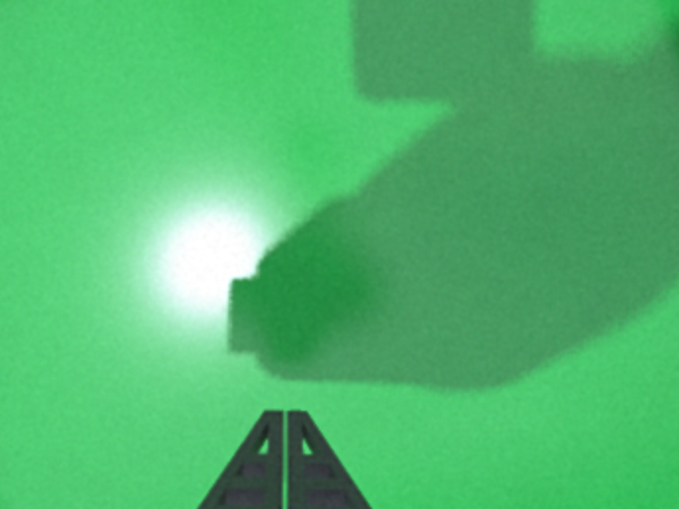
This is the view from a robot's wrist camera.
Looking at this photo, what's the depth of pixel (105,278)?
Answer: 11.7 cm
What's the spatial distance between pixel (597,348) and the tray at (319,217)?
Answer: 8.9 cm
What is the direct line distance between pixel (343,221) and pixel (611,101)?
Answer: 7.8 cm
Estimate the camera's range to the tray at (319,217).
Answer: 11.9 cm
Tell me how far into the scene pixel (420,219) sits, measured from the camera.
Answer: 12.2 cm
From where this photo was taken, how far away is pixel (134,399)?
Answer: 12.7 cm
